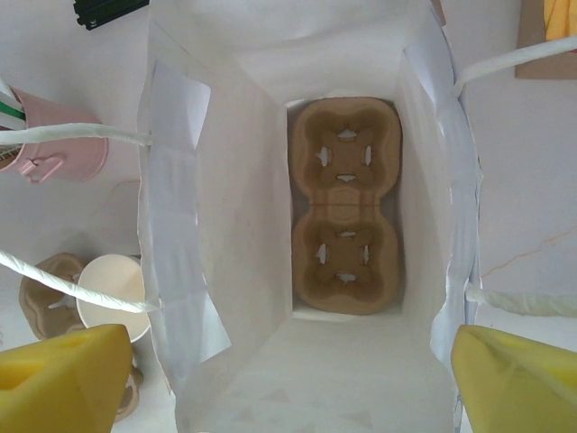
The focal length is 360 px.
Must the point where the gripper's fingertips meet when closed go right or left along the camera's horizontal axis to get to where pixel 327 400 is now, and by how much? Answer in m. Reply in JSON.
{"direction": "right", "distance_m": 0.020}

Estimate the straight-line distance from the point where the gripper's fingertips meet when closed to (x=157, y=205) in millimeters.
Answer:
102

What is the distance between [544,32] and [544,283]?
0.779ft

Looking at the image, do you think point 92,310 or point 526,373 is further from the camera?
point 92,310

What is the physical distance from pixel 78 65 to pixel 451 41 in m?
0.463

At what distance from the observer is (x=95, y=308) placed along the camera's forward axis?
35.7cm

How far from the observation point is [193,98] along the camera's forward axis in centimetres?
18.7

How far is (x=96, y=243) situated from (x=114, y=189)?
0.250ft

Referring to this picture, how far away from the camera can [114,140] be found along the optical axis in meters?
0.460

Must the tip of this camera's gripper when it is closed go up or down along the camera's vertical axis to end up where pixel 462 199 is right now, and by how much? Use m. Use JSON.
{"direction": "up", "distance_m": 0.040}

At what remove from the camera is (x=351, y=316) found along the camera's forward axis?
0.346 meters

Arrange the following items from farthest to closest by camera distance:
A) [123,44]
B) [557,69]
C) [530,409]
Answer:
[123,44] → [557,69] → [530,409]

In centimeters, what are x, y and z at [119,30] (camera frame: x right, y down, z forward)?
(-21.7, -24.2, 45.6)

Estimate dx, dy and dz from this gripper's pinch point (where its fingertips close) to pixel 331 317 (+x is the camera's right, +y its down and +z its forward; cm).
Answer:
(4.2, 6.4, 25.1)

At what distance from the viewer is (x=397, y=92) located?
307mm

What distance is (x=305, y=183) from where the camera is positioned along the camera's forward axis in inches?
14.04

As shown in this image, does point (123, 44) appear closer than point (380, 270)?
No

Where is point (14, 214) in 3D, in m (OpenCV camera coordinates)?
(-0.385, -0.003, 0.496)

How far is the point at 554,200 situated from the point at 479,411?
13.98 inches

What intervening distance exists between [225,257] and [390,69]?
18.0 centimetres

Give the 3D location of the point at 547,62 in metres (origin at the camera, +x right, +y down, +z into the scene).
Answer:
(0.244, -0.144, 0.328)

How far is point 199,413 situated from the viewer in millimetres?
168

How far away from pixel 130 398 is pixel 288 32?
0.426 meters

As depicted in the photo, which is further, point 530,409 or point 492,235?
point 492,235

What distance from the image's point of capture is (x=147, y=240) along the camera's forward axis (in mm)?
161

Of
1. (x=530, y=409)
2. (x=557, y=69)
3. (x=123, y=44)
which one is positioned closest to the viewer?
(x=530, y=409)

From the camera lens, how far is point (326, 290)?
0.363 metres
